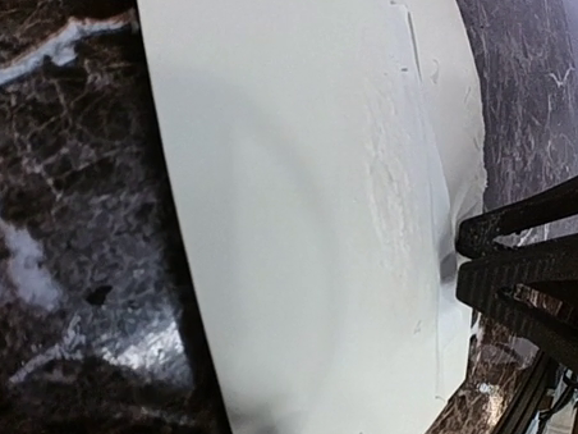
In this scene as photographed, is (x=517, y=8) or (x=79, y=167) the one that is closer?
(x=79, y=167)

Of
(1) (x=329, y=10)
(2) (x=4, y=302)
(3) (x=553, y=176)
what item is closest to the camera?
(2) (x=4, y=302)

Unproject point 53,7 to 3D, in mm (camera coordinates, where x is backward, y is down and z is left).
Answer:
(-65, -38, 42)

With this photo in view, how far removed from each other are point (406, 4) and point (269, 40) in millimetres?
74

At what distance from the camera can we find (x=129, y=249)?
0.079 meters

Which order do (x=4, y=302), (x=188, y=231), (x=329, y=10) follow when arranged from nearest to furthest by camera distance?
(x=4, y=302) < (x=188, y=231) < (x=329, y=10)

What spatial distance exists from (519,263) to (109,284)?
125 millimetres

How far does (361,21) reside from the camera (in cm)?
12.4

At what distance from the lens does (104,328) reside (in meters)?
0.075

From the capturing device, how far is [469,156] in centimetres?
18.4

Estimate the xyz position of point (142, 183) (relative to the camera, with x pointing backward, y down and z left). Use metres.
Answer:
(-0.080, -0.006, 0.028)

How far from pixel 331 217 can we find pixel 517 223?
3.62 inches

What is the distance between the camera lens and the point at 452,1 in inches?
6.86

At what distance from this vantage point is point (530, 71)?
27.8 centimetres

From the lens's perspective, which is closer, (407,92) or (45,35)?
(45,35)

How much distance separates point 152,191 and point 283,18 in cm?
5.5

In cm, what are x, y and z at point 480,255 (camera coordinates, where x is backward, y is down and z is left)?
(-17.1, 1.5, -8.0)

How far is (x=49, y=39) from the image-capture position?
65 millimetres

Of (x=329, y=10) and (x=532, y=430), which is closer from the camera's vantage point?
(x=329, y=10)

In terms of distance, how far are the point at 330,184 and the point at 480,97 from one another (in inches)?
4.96

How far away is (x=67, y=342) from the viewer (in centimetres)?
6.9

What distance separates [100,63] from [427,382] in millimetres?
160

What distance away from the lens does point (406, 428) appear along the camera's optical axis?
15.4 cm
